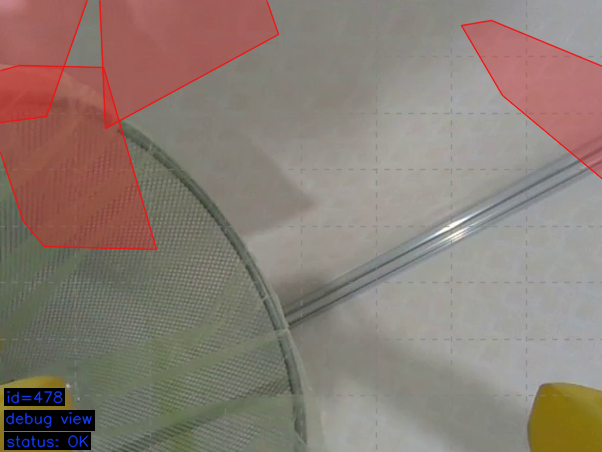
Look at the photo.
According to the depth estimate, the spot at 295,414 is 33.3 cm from the camera.
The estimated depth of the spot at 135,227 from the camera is 37.5 cm.
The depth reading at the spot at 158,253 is 38.8 cm.
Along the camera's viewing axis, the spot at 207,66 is 48.5 cm out.
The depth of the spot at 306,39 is 49.0 cm.
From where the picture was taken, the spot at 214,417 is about 36.1 cm away.
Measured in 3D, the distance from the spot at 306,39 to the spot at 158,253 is 25.2 cm.
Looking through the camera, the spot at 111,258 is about 38.7 cm away.
